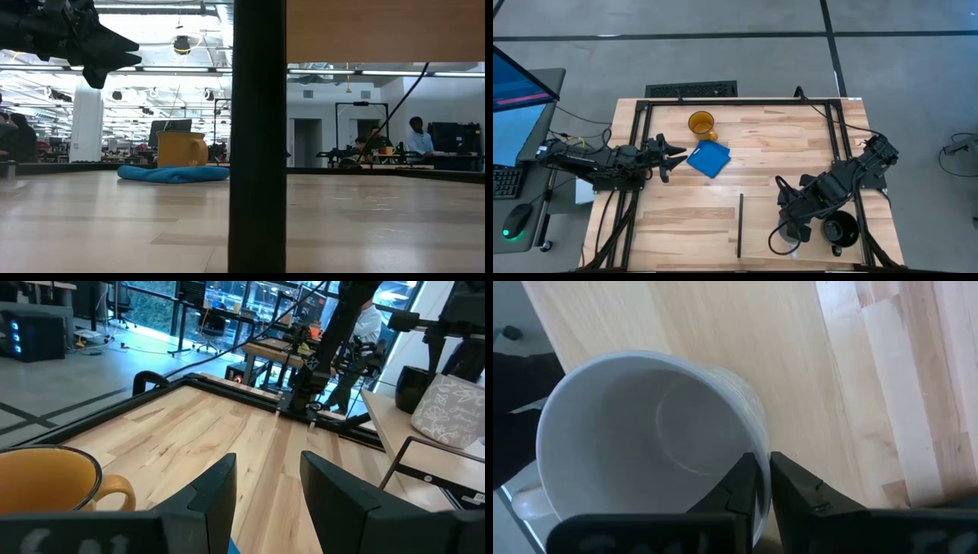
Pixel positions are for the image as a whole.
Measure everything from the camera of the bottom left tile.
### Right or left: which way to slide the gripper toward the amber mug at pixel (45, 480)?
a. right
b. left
b.

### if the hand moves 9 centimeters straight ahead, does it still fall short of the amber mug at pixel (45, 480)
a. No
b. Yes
b.

